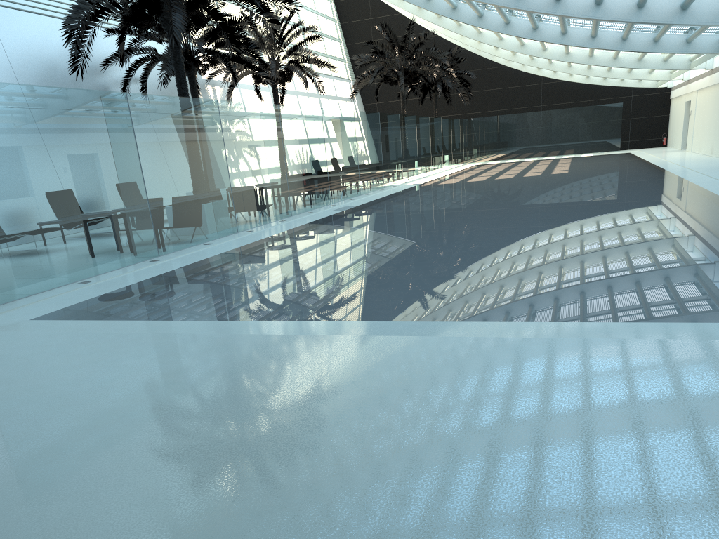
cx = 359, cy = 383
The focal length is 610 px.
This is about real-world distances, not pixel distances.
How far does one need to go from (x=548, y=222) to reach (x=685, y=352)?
735 centimetres

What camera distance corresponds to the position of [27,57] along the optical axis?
1620cm

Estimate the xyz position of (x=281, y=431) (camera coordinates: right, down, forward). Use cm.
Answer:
(-44, 27, 351)

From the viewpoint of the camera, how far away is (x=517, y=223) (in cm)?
1115

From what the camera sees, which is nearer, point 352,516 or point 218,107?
point 352,516

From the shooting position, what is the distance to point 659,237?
28.0 feet

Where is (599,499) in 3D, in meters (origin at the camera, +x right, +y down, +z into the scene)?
(1.02, 0.49, 2.59)

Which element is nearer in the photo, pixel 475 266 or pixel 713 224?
pixel 475 266

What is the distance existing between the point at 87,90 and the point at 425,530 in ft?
30.6

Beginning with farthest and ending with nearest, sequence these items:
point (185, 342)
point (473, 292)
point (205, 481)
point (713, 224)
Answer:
point (713, 224)
point (473, 292)
point (185, 342)
point (205, 481)

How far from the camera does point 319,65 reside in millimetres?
24462

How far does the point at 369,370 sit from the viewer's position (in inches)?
170

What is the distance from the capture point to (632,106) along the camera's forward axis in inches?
1429

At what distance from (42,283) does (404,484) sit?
24.6ft

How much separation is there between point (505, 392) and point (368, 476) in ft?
4.07

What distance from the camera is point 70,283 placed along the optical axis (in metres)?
8.93

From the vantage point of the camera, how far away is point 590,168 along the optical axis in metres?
24.1

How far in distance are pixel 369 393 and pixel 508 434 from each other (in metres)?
1.03

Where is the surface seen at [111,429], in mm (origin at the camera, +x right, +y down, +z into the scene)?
(-1517, 284, 3741)

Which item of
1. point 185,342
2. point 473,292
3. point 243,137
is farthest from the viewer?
point 243,137

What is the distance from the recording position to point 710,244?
775 cm

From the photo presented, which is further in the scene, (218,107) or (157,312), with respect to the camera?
(218,107)

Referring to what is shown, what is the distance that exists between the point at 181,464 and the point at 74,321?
4380mm
